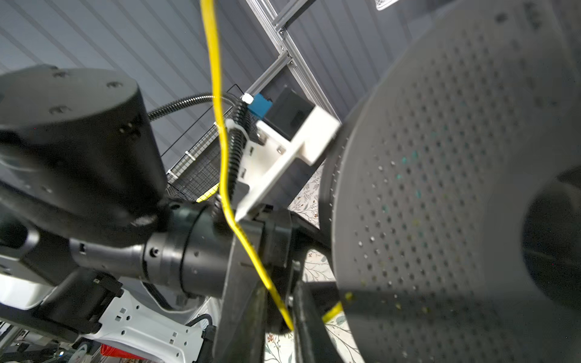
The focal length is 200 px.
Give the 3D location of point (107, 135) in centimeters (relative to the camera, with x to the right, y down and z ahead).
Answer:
(-7.1, -1.6, 8.4)

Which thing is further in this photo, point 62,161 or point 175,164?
point 175,164

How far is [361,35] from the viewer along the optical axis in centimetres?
54.1

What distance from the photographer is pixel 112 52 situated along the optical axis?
53.4 centimetres

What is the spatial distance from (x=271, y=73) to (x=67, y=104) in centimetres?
71.2

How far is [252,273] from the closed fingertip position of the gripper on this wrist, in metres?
0.015

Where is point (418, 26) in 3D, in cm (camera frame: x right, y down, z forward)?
(30.0, -30.5, 44.1)

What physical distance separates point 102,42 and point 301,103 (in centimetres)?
67.0

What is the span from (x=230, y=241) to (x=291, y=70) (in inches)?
30.27

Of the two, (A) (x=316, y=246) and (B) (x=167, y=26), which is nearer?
(A) (x=316, y=246)

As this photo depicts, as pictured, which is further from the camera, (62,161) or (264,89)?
(264,89)

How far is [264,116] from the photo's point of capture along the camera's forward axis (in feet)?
0.439

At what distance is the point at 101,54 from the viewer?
0.525m

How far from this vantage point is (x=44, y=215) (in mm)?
93

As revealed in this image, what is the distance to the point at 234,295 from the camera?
97 millimetres

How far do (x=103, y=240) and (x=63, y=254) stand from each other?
0.058 m

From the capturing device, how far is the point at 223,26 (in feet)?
2.112

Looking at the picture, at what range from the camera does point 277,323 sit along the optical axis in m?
0.119

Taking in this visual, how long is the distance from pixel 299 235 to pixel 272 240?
0.026 m

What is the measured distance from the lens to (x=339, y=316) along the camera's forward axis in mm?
414

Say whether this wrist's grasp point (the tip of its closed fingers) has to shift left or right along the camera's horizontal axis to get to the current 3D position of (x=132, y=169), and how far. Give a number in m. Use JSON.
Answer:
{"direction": "left", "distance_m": 0.071}

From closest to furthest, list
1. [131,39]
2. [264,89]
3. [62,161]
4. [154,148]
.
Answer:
[62,161] → [154,148] → [131,39] → [264,89]

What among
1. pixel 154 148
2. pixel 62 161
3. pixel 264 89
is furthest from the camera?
pixel 264 89

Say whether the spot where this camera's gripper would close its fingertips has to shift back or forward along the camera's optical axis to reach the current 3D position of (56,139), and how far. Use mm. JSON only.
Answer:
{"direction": "back", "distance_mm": 21}

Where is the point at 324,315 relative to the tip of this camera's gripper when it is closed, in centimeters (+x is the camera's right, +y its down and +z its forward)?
(3.0, 3.4, 3.8)

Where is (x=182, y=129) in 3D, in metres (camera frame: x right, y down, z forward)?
(-0.302, -0.139, 0.629)

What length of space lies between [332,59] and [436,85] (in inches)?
27.82
